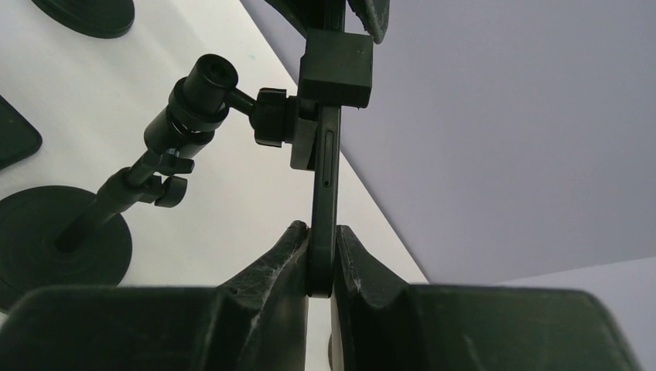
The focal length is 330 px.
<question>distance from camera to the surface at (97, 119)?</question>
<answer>13.9 in</answer>
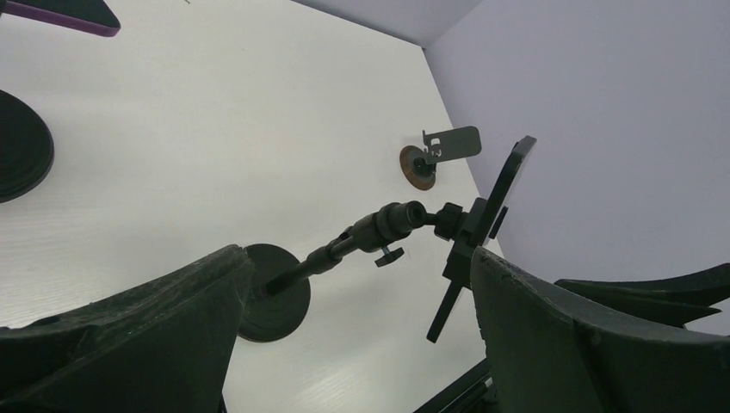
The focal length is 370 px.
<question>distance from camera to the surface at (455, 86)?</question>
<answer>36.2 in</answer>
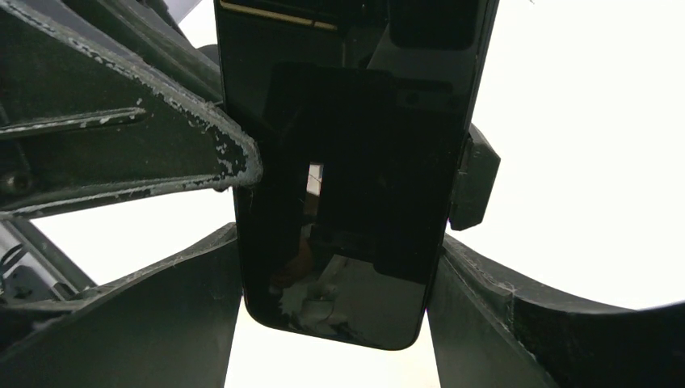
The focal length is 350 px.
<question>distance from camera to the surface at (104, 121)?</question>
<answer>4.0 in</answer>
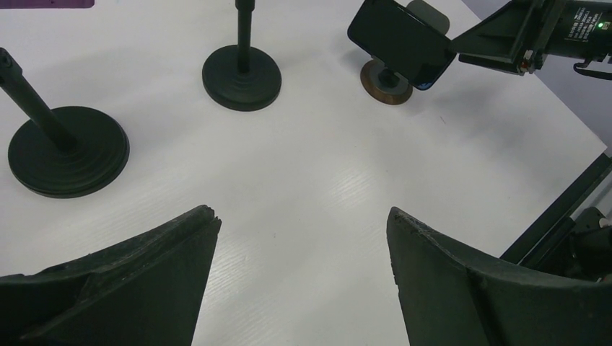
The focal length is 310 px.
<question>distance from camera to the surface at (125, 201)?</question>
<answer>13.8 in</answer>
